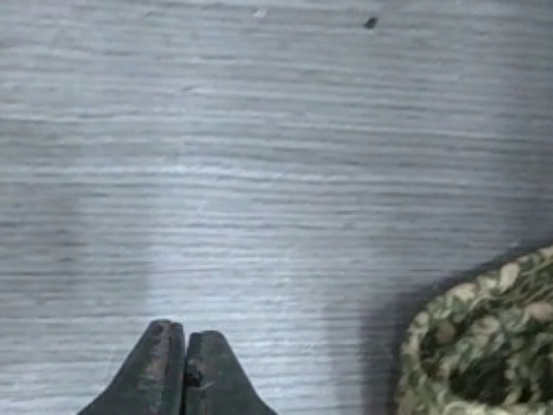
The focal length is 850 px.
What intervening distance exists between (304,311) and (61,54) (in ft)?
0.263

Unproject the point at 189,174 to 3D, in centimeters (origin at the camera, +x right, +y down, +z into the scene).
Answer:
(-1.9, -0.7, 18.2)

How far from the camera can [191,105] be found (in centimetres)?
18.0

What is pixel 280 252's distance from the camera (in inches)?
7.64

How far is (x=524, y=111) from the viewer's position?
0.211 metres

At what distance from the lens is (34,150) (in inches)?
6.66

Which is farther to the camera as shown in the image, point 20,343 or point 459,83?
point 459,83

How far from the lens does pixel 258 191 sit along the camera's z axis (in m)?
0.189

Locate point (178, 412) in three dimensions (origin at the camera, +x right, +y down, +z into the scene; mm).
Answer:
(-12, 25, 102)

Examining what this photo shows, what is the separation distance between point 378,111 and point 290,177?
0.084 ft

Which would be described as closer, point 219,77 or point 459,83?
point 219,77

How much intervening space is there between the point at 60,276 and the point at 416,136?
8.7 cm

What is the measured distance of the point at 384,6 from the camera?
0.192 metres

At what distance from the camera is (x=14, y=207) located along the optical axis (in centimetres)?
17.0

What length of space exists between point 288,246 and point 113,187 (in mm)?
43

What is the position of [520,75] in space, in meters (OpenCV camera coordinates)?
(0.057, -0.031, 0.209)

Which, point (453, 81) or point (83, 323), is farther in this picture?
point (453, 81)

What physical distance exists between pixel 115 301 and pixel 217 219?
0.094 feet

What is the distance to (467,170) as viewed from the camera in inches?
8.21

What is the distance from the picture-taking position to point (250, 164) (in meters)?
0.187

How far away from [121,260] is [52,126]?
0.105 feet
